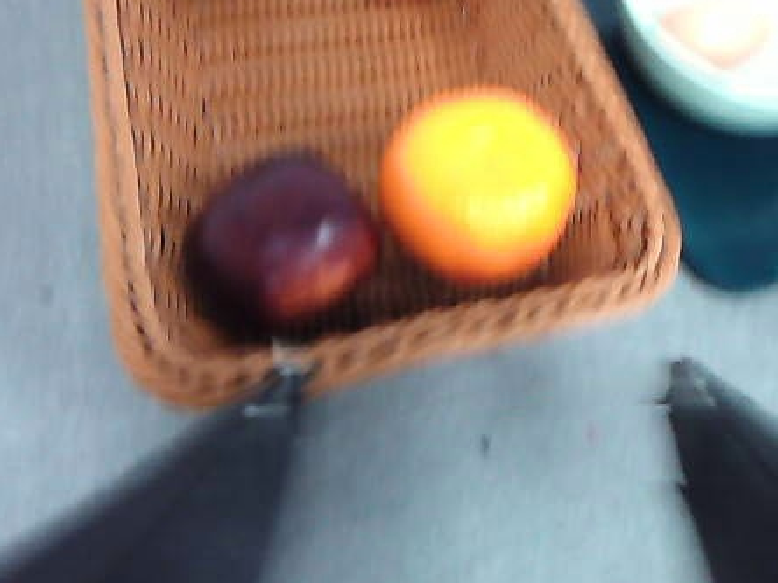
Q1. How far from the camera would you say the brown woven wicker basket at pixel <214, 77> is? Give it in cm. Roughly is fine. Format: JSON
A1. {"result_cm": 36}

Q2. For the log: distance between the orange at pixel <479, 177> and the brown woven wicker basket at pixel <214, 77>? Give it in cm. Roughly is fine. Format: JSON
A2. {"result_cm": 15}

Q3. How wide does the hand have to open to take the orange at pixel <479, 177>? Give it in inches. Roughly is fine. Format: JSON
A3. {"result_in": 3}

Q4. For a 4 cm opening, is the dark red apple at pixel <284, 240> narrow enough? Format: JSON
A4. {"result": false}

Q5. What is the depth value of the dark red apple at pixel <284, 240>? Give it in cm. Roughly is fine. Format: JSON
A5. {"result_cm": 27}

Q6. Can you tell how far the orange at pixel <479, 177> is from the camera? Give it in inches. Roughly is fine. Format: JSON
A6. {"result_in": 11}

